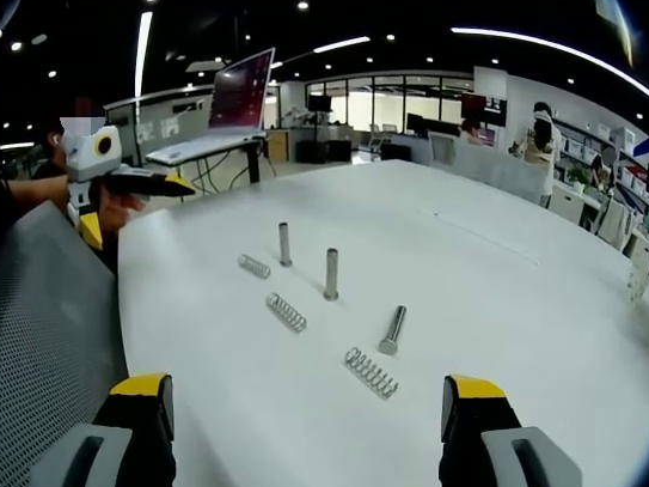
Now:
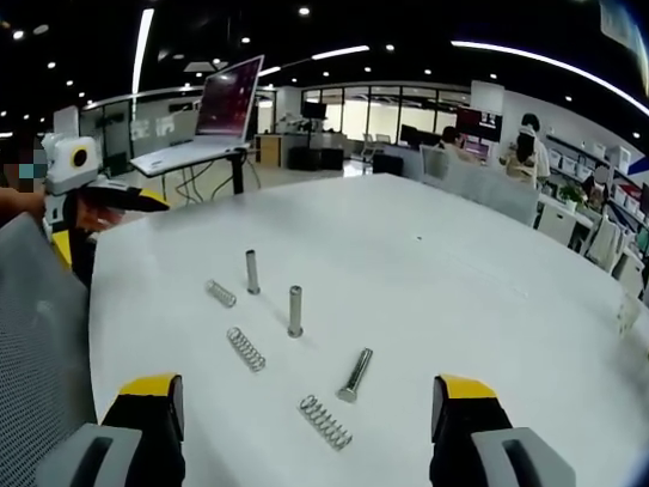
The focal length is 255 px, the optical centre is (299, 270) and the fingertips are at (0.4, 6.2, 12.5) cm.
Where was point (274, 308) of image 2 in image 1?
[307, 277]
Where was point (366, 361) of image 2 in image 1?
[401, 317]
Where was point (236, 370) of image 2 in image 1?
[277, 332]
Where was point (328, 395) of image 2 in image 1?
[369, 348]
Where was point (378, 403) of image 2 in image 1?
[417, 354]
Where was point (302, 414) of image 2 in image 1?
[347, 367]
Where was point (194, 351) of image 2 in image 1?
[232, 320]
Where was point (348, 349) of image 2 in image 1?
[383, 307]
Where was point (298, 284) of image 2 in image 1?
[334, 247]
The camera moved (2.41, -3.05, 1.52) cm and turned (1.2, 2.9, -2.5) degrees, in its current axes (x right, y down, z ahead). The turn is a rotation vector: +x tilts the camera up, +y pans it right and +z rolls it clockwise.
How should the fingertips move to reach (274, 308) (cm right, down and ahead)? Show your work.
Same point in image 1: (307, 277)
Lens distortion: small
With the camera's turn undone = (307, 277) rotated by (-1.2, -2.9, 2.5) degrees = (294, 282)
Parallax in y = 282 − 308 = -26 px
Pixels from centre = 282 − 270 = 12 px
Depth = (focal length × move down − pixels from centre × move ahead) / parallax = (255 × (-3.05) − 12 × 1.52) / (-26) = (-777.75 − 18.24) / (-26) = -795.99 / (-26) = 30.6 cm
Right of the camera = (x − centre x) × depth / focal length = (274 − 299) × 30.6 / 255 = -3.0 cm
Down from the camera = (y − centre y) × depth / focal length = (308 − 270) × 30.6 / 255 = 4.6 cm
Offset = (right, down, depth) − fingertips = (-3.0, 4.6, 30.6) − (0.4, 6.2, 12.5) = (-3.4, -1.6, 18.1) cm
Would closing now pinch that exact spot? no
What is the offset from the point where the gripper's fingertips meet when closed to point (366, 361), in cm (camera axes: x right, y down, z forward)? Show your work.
Same point in image 1: (401, 317)
Lens distortion: too large to triangulate
Depth ≈ 22.5 cm
Right of the camera ≈ 6.4 cm
Down from the camera ≈ 8.6 cm
Offset = (right, down, depth) − fingertips = (6.4, 8.6, 22.5) − (0.4, 6.2, 12.5) = (6.0, 2.4, 10.0) cm
Would closing now pinch that exact spot? no
